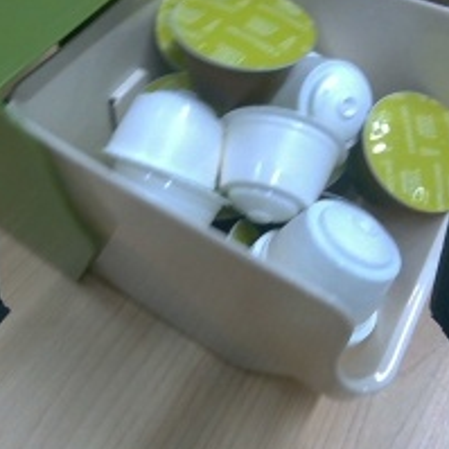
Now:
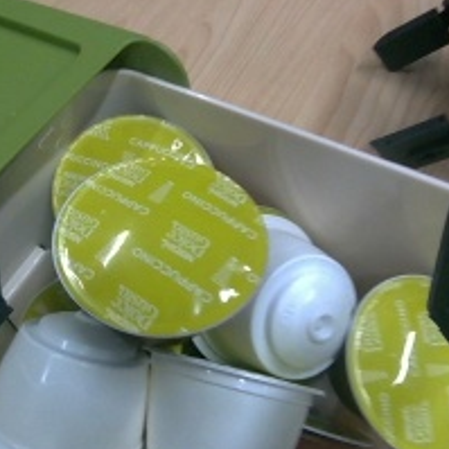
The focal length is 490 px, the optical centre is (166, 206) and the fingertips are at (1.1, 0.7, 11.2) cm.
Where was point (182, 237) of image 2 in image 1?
[259, 23]
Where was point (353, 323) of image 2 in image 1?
[369, 116]
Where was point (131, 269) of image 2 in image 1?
[226, 36]
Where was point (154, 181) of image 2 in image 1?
out of view
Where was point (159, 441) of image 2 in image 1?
[229, 173]
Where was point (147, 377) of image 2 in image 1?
[223, 131]
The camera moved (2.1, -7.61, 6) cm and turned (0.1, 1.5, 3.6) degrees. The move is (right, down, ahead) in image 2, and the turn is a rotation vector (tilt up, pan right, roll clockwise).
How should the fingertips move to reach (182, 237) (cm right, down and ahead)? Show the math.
Match in image 1: (259, 23)
Lens distortion: small
Corrected for the turn = (259, 23) rotated by (-0.1, -1.5, -3.6) degrees = (234, 20)
Disparity in y = 20 - 237 = -217 px
Pixels from centre = 20 - 206 = -186 px
Depth = (focal length * move down - pixels from centre * move ahead) / disparity = (490 * (-7.61) - (-186) * 6) / (-217) = (-3728.9 - (-1116)) / (-217) = -2612.9 / (-217) = 12.0 cm
Right of the camera = (x - centre x) * depth / focal length = (182 - 166) * 12.0 / 490 = 0.4 cm
Down from the camera = (y - centre y) * depth / focal length = (237 - 206) * 12.0 / 490 = 0.8 cm
From the fingertips = (right, down, depth) - fingertips = (0.4, 0.8, 12.0) - (1.1, 0.7, 11.2) = (-0.7, 0.1, 0.8) cm
Between the fingers? maybe
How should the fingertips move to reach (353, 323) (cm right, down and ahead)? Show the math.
Match in image 1: (369, 116)
Lens distortion: small
Corrected for the turn = (369, 116) rotated by (-0.1, -1.5, -3.6) degrees = (348, 106)
Disparity in y = 106 - 323 = -217 px
Pixels from centre = 106 - 206 = -100 px
Depth = (focal length * move down - pixels from centre * move ahead) / disparity = (490 * (-7.61) - (-100) * 6) / (-217) = (-3728.9 - (-600)) / (-217) = -3128.9 / (-217) = 14.4 cm
Right of the camera = (x - centre x) * depth / focal length = (353 - 166) * 14.4 / 490 = 5.5 cm
Down from the camera = (y - centre y) * depth / focal length = (323 - 206) * 14.4 / 490 = 3.4 cm
From the fingertips = (right, down, depth) - fingertips = (5.5, 3.4, 14.4) - (1.1, 0.7, 11.2) = (4.4, 2.7, 3.2) cm
Between the fingers? no
